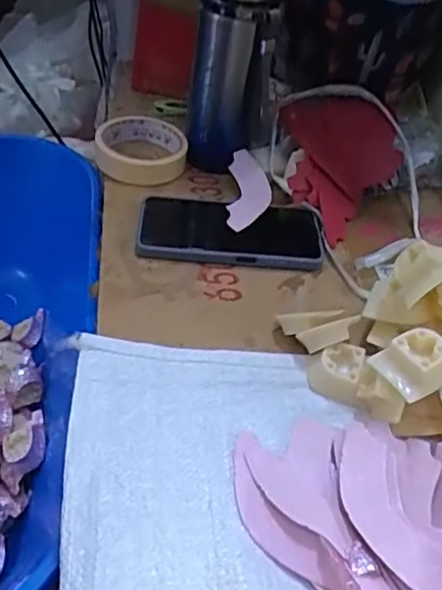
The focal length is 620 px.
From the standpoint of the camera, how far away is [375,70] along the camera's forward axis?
62.5cm

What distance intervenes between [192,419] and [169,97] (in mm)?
454

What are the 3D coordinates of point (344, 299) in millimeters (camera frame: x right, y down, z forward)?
(103, 4, 519)

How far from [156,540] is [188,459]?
0.056 metres

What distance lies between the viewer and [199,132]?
0.624 metres

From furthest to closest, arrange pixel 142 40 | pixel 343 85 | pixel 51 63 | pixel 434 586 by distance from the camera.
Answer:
1. pixel 51 63
2. pixel 142 40
3. pixel 343 85
4. pixel 434 586

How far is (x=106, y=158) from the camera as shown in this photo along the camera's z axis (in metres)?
0.604

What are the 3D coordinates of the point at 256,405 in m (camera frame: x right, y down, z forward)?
(0.025, 0.078, 0.438)

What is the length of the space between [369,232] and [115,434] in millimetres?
317

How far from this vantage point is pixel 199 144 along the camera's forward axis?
2.064ft

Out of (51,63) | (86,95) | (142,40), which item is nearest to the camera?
(142,40)

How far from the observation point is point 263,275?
0.533 meters

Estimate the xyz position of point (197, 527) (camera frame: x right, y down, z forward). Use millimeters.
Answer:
(-14, 137, 368)

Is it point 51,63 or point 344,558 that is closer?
point 344,558

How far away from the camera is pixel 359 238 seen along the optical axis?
583 mm

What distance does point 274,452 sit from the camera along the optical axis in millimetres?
406

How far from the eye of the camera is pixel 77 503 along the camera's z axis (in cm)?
36.8

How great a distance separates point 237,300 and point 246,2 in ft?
0.845

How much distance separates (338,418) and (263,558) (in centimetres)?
11.4

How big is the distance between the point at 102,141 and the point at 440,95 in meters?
0.362

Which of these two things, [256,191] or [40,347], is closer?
[256,191]

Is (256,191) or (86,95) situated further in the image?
(86,95)

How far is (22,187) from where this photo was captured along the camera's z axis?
2.935ft
